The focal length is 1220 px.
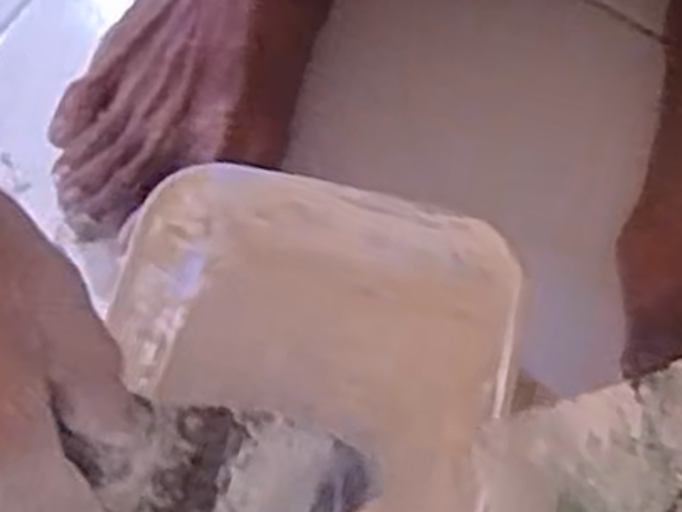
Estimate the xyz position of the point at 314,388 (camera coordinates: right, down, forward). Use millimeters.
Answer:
(-10, 51, 473)

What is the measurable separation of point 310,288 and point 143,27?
0.134 metres

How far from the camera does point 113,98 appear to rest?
1.677ft

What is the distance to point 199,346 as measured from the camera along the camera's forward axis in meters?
0.474

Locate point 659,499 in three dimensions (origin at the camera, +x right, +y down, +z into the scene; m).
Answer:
(0.087, 0.067, 0.329)

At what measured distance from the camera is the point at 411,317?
48.1cm

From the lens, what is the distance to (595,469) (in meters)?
0.319

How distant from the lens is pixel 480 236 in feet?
1.334

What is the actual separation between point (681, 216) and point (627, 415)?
0.520 ft

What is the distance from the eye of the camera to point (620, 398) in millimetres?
334

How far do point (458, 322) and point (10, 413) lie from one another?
230mm

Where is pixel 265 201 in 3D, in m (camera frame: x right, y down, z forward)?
(-0.027, -0.019, 0.438)

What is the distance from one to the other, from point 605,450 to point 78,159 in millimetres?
270

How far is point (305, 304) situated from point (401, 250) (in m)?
0.056

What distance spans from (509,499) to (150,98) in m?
0.266

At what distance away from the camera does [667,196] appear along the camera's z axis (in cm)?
47.3

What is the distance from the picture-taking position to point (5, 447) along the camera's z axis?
0.276 m

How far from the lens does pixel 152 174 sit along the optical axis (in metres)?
0.491
